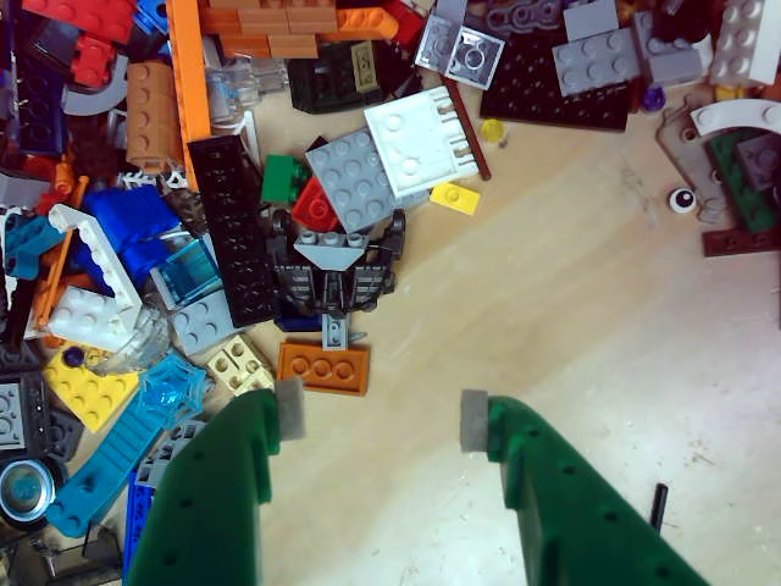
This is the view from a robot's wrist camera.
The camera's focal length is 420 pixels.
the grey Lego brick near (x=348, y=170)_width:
0.028 meters
